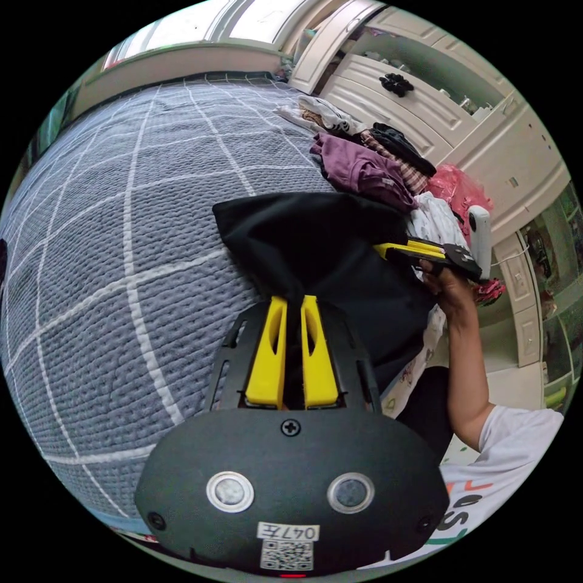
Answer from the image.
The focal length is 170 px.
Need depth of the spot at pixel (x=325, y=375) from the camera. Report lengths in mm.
Roughly 71 millimeters.
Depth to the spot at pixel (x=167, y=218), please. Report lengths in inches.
Roughly 6.8 inches.
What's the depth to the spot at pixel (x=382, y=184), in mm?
323 millimeters, roughly.
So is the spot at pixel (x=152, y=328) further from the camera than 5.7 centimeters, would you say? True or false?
True
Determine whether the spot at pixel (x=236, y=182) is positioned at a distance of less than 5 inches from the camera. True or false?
False
